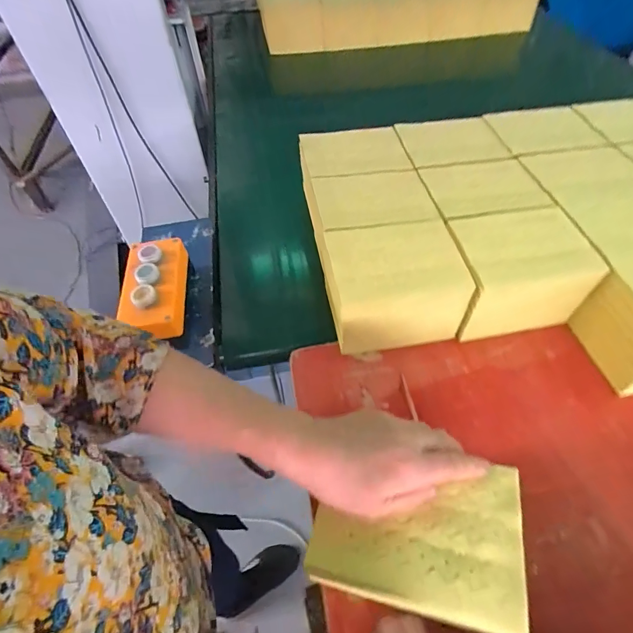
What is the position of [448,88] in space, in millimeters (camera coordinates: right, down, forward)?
(484, -838, 1445)

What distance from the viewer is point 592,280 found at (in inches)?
18.87

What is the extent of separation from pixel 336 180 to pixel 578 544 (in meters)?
0.532

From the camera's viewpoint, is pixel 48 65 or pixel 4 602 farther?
pixel 48 65

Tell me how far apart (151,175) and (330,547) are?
98.5 cm

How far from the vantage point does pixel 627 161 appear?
59.2 centimetres

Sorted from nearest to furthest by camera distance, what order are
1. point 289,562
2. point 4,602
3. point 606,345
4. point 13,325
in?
point 4,602 < point 13,325 < point 606,345 < point 289,562

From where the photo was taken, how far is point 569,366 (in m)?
0.520

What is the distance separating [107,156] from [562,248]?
990 millimetres

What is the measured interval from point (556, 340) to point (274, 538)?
974 mm

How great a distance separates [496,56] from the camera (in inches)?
51.99

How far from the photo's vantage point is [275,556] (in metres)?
1.127

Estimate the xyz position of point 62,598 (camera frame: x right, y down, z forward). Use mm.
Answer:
(-111, 124, 172)

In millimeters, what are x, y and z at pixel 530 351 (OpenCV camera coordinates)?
(291, 47, 533)

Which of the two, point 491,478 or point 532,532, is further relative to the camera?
point 532,532

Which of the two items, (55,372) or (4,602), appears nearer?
(4,602)

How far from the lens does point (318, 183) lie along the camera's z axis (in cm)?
58.5

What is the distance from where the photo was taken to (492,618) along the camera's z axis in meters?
0.274

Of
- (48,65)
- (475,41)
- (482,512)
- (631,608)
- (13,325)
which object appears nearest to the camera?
(13,325)

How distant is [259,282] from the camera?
105.3cm

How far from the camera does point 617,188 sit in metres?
0.562

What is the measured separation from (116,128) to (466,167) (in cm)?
76.1

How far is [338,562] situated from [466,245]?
0.389 meters
